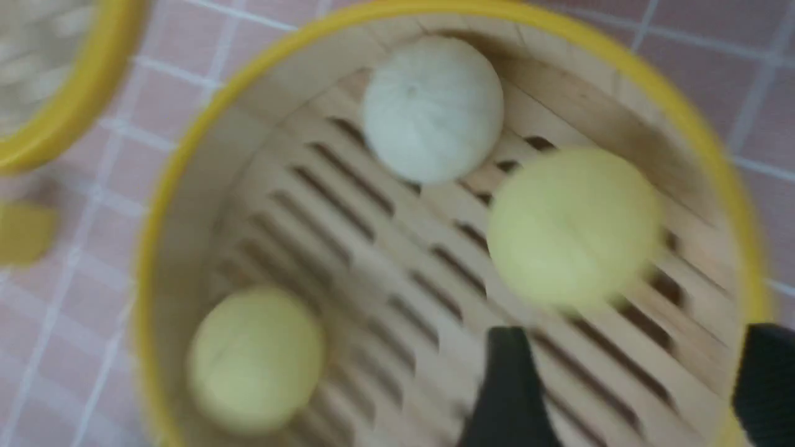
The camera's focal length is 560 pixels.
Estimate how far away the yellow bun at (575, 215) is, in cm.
19.0
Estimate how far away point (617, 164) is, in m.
0.185
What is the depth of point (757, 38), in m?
0.224
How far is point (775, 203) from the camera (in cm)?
22.0
